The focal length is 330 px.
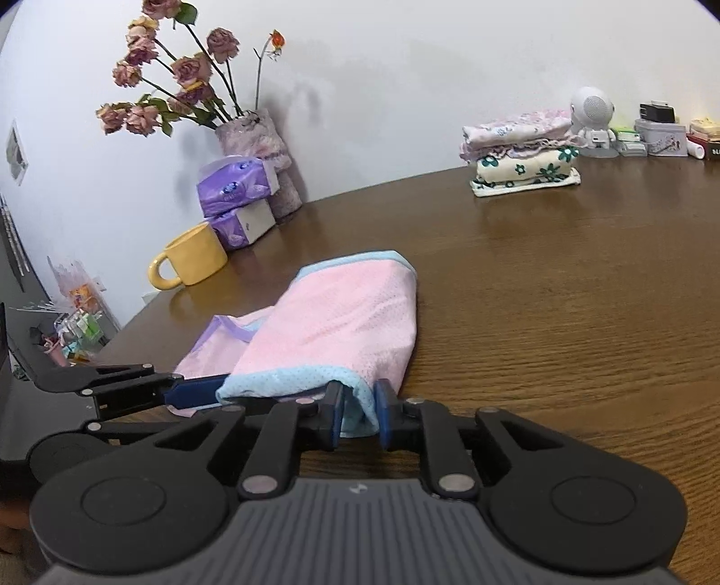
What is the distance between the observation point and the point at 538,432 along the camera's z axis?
7.0 cm

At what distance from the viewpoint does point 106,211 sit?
1027 millimetres

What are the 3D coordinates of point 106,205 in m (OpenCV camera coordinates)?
(-1.002, -0.391, 1.011)

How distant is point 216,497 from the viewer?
1.90 inches

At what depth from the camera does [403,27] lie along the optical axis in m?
0.479

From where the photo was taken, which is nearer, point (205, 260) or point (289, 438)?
point (289, 438)

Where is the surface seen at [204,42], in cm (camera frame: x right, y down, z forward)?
(-38.0, -64.0, 57.0)

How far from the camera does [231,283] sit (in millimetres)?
458

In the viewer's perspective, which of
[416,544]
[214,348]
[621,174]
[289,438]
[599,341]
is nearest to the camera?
[416,544]

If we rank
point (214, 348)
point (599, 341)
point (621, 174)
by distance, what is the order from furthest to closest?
point (621, 174)
point (214, 348)
point (599, 341)

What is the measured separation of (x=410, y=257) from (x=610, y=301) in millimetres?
201

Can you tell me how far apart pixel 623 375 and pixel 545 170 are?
33.9 cm

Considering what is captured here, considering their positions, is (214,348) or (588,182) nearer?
(214,348)

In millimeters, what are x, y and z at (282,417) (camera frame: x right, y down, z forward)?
(-20, 30, 84)

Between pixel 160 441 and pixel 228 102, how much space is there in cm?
75.3

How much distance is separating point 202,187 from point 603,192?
0.637 meters

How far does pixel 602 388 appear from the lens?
142mm

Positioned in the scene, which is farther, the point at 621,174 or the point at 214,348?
the point at 621,174

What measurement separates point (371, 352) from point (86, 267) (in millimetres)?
1841

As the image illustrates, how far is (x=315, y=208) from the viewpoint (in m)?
0.664

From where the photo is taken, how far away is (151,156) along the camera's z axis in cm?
82.2

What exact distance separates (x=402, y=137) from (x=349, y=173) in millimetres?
144

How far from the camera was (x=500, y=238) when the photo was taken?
1.024 feet
